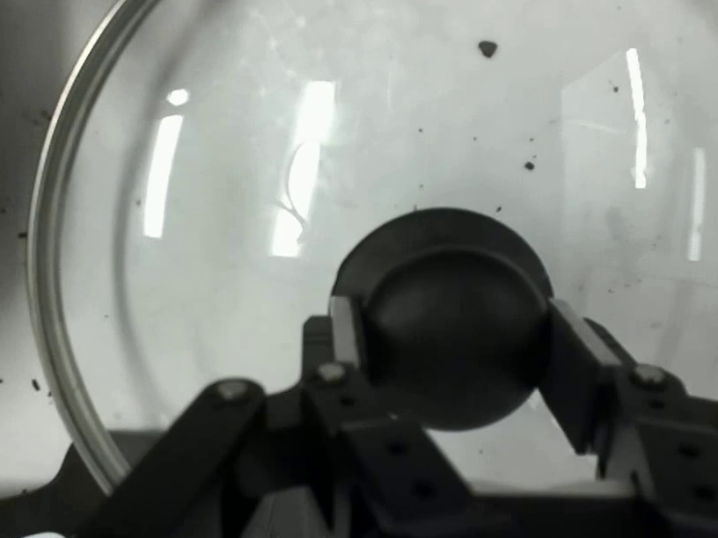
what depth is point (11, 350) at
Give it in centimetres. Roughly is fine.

~26 centimeters.

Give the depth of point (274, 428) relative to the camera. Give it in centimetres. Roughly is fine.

~12 centimeters.

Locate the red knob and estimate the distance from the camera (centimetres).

I can't spot any red knob.

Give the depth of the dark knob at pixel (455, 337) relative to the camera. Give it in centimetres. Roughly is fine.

~15 centimeters.

